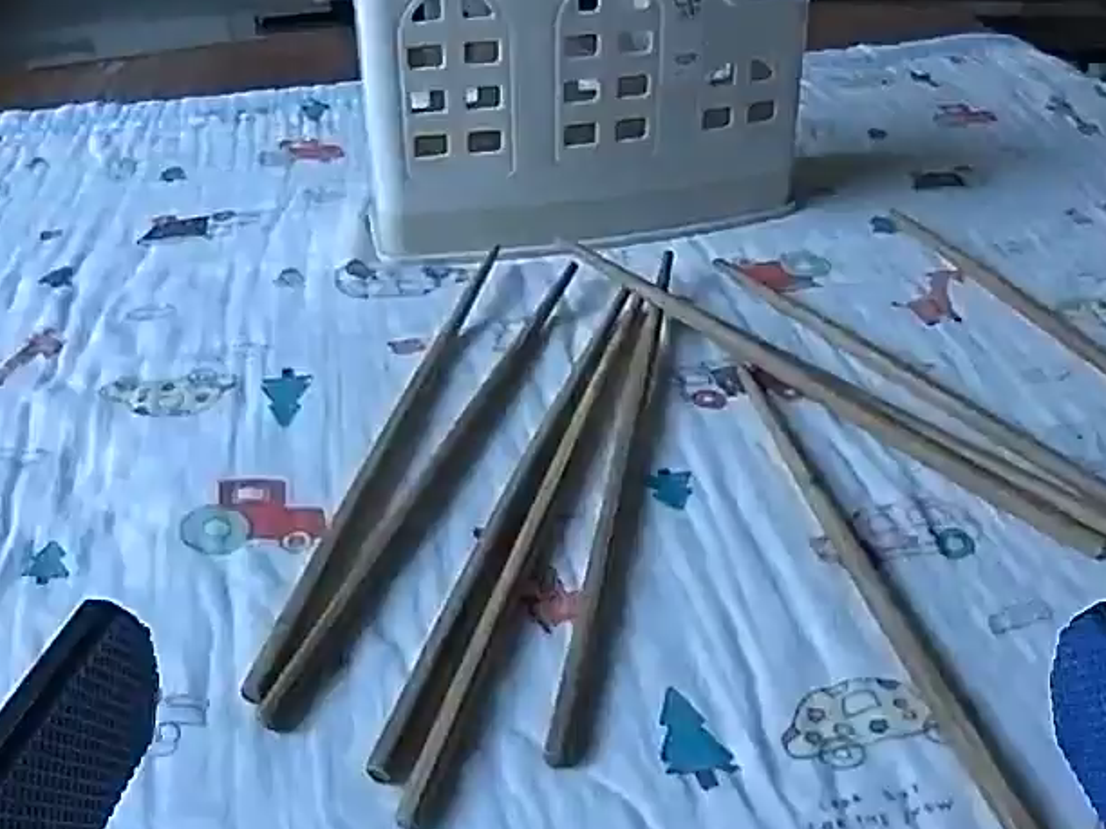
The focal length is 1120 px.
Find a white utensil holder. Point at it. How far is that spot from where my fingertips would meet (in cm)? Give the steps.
Where the fingertips would meet: at (604, 589), depth ~ 13.1 cm
White utensil holder: at (577, 64), depth ~ 44.1 cm
Forward = object depth - fingertip depth = 44.1 - 13.1 = 31.0 cm
Right of the fingertips ~ -1.2 cm
Down from the fingertips ~ -12.9 cm
Total distance = sqrt(forward**2 + right**2 + down**2) = sqrt(31.0**2 + (-1.2)**2 + (-12.9)**2) = 33.6 cm
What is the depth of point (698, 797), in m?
0.251
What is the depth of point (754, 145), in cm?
49.1
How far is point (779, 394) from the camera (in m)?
0.389
